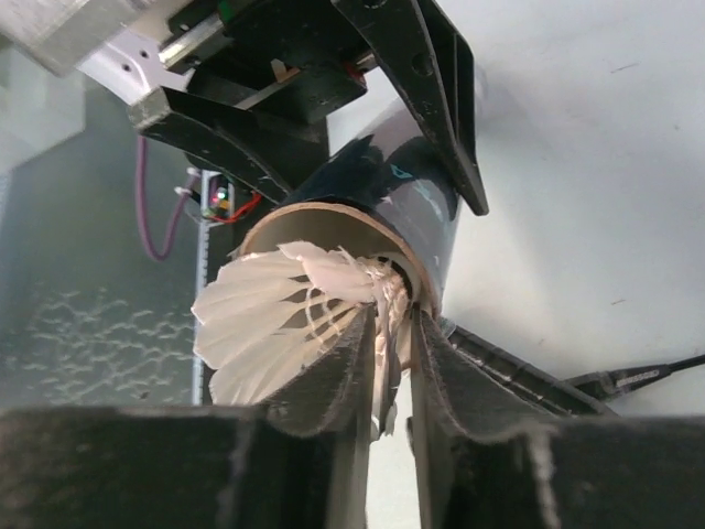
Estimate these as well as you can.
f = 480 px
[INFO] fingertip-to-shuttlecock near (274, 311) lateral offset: 0.039 m left
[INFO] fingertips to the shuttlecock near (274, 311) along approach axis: 0.006 m
